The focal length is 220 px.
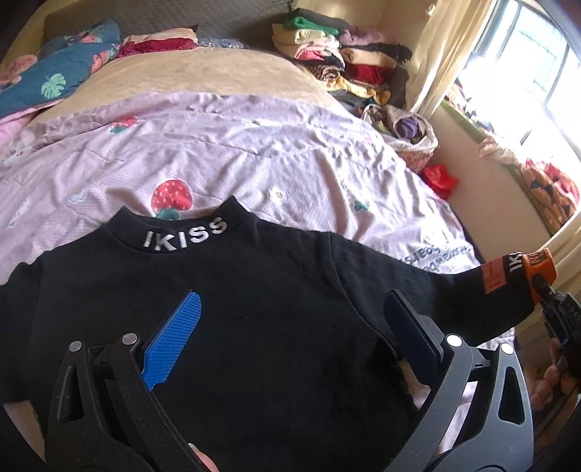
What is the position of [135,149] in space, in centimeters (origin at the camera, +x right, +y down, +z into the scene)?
(-25.4, -13.5, 28.6)

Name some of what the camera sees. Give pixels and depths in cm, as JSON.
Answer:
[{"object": "black sleeve", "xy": [435, 291], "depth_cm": 27.6}, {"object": "black sweater", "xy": [254, 309], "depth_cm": 19.8}, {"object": "pink bedspread", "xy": [236, 145], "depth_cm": 35.9}]

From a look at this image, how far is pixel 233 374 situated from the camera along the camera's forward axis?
156 mm

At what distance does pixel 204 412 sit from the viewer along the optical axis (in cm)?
12.4

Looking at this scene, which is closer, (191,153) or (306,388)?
(306,388)

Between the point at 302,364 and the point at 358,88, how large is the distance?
5.367ft

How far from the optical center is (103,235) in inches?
6.94

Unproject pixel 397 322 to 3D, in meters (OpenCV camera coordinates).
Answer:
(0.050, 0.042, 0.090)

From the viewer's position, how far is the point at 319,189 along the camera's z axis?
343 mm

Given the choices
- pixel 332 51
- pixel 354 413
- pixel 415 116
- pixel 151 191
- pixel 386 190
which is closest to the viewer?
pixel 354 413

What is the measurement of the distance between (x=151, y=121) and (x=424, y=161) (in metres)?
1.444

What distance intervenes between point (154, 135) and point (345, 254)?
0.371 meters

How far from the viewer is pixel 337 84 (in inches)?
47.84

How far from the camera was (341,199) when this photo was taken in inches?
13.21

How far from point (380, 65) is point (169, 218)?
5.749 ft

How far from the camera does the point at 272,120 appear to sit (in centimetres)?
44.7

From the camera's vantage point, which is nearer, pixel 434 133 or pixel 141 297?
pixel 141 297

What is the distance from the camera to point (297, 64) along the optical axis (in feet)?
3.718
